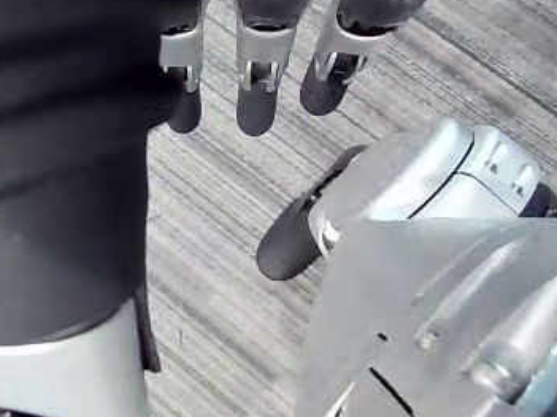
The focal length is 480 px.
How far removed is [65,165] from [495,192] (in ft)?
0.839

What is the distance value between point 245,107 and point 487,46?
46.8 cm

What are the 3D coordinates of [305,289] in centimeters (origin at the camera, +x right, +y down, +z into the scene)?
(3.3, 10.3, 62.9)

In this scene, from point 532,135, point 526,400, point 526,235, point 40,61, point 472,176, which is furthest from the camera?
point 532,135

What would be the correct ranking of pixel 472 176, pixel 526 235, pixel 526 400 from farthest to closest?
pixel 472 176 > pixel 526 235 > pixel 526 400

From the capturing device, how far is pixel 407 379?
0.114 m

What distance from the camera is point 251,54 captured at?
16.7cm

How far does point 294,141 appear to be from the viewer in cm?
62.3

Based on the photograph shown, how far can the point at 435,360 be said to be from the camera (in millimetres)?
111

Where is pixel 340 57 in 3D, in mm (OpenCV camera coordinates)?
(17, -45, 157)

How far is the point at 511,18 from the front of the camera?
0.591m

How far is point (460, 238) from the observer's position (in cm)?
14.2

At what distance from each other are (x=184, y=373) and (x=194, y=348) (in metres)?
0.041

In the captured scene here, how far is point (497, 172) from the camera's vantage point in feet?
0.903

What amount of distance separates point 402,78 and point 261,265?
27.3 centimetres

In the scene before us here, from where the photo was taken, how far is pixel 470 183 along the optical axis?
26.5 cm

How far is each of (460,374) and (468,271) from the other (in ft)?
0.095

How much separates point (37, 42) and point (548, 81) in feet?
2.076

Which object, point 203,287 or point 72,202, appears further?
point 203,287

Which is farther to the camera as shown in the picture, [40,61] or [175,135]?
[175,135]

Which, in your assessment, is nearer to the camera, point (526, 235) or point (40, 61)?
point (40, 61)

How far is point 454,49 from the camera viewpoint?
1.962 ft

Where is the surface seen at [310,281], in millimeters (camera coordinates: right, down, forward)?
(38, 93, 629)
